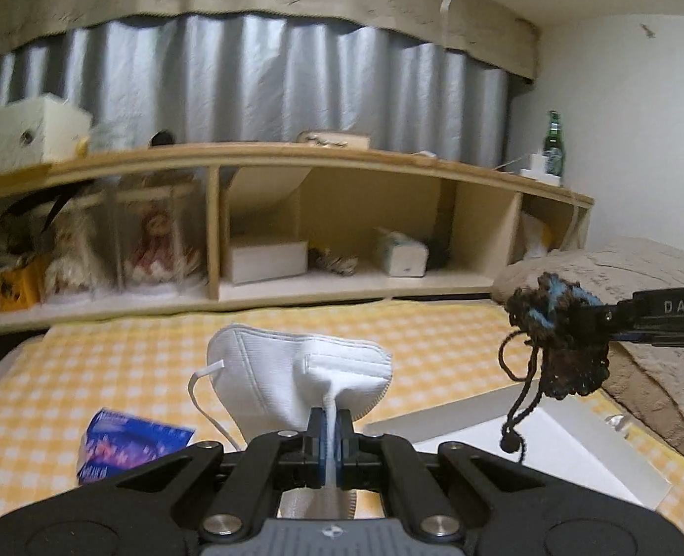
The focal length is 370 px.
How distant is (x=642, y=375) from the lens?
475 mm

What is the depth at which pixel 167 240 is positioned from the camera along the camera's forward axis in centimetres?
66.4

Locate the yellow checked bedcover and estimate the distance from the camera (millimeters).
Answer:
(431, 336), 648 millimeters

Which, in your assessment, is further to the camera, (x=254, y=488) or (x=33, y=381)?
(x=33, y=381)

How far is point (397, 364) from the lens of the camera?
56.0 centimetres

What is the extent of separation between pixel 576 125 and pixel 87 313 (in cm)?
138.6

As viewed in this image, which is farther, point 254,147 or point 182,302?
point 182,302

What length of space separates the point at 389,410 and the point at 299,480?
0.404m

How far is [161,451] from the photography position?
0.283 m

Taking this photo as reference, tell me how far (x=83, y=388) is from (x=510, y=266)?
88.6 cm

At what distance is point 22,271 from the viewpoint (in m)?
0.541

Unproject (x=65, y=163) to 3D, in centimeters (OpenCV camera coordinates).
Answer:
(-45.8, -21.2, 47.3)

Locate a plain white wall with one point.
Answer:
[629,118]

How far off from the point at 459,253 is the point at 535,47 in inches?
33.85

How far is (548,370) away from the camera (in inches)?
8.03

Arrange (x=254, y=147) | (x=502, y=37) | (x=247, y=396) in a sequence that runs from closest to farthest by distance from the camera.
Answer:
(x=247, y=396)
(x=254, y=147)
(x=502, y=37)

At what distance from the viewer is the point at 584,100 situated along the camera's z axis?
87.8cm

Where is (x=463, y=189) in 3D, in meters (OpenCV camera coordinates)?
(0.348, -0.262, 1.005)

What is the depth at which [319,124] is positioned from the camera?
913 millimetres

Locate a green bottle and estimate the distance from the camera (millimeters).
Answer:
[552,143], 976 millimeters
